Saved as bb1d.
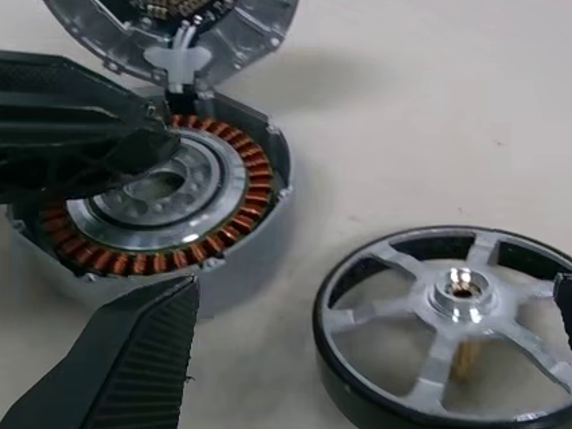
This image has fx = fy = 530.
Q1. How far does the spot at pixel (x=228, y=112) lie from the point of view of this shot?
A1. 8.1 in

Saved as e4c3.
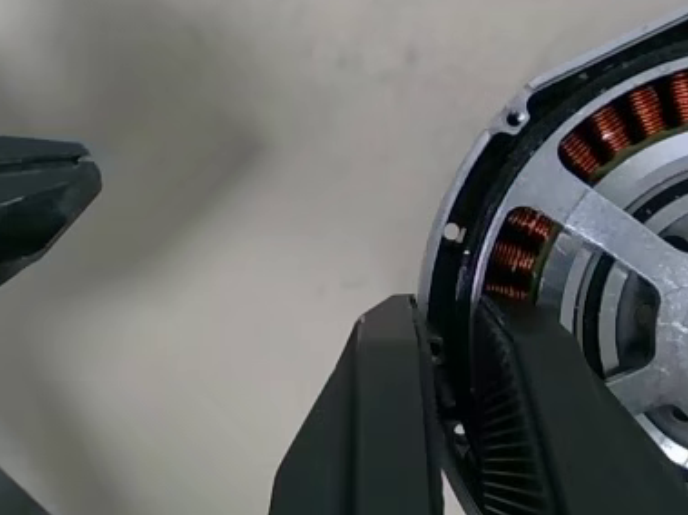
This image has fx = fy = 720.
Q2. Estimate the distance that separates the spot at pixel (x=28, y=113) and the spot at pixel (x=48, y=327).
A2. 2.1 in

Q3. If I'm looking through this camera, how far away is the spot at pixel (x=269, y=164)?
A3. 6.3 in

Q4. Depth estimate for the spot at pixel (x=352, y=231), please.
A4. 6.0 in

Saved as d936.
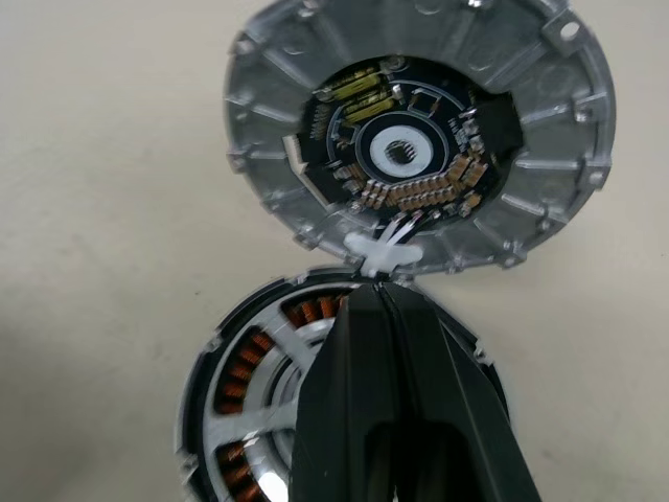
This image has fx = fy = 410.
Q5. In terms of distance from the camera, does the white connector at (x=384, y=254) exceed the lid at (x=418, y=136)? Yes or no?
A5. yes

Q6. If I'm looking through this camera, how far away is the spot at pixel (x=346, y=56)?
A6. 3.6 in

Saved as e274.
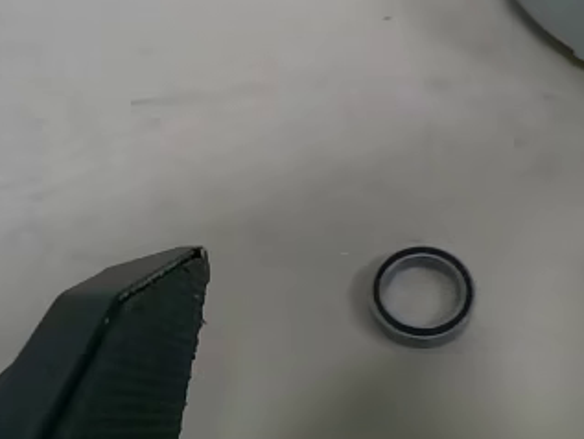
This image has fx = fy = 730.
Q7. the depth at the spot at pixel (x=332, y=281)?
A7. 5.4 in

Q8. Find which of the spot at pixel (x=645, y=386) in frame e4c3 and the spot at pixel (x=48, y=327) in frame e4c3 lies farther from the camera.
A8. the spot at pixel (x=48, y=327) in frame e4c3

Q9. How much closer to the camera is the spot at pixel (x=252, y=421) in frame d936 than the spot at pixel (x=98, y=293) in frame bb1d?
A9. 1.4 in

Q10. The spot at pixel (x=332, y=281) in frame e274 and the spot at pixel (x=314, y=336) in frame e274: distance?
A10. 0.5 in

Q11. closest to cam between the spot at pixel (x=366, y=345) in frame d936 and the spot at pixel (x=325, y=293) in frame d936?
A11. the spot at pixel (x=366, y=345) in frame d936

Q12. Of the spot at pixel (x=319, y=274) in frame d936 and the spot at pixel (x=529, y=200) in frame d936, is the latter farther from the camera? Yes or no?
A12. no

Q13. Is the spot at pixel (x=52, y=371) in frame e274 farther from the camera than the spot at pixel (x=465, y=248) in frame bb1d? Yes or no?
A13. no

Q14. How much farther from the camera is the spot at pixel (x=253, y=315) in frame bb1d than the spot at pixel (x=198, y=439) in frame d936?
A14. 2.2 in

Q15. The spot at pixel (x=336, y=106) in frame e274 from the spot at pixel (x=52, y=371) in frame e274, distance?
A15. 4.2 in

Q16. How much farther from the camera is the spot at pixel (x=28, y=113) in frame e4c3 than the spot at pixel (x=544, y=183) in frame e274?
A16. 1.3 in

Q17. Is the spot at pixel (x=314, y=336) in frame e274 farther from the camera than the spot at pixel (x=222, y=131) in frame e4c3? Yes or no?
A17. no

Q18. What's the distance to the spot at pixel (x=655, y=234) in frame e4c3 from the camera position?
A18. 3.5 in

